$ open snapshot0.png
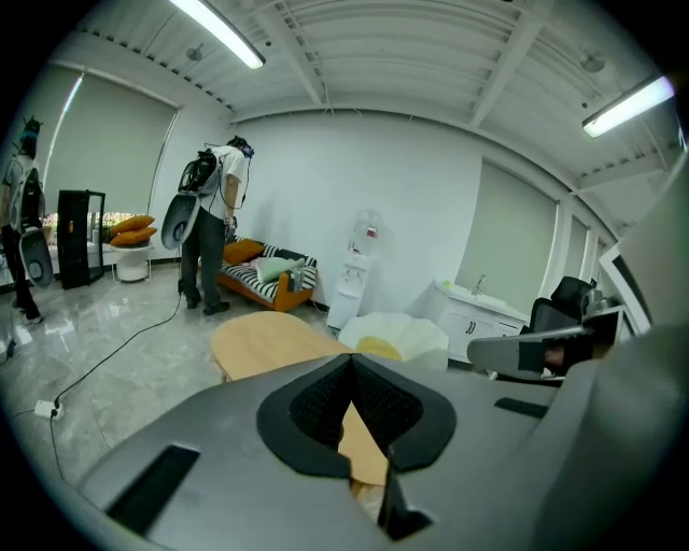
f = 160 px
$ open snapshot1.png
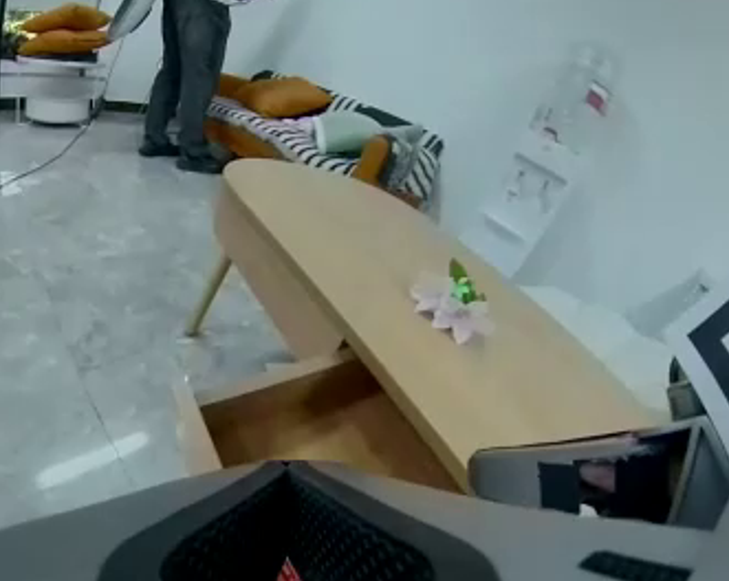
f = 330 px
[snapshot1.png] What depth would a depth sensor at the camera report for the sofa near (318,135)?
4.7 ft
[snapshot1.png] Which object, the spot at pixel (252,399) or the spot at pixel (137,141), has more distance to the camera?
the spot at pixel (137,141)
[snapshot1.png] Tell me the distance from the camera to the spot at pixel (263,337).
2.8 ft
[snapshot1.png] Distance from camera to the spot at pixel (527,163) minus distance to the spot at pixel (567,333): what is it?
2.4 ft
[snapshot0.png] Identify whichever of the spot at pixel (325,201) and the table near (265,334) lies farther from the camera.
the spot at pixel (325,201)
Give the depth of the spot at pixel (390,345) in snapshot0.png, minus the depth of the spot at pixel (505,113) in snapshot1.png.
-1.0 ft
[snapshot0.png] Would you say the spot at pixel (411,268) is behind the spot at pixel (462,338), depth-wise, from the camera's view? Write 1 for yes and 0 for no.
1
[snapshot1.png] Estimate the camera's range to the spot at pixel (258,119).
5.2 ft
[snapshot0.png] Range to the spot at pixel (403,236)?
5.6 ft
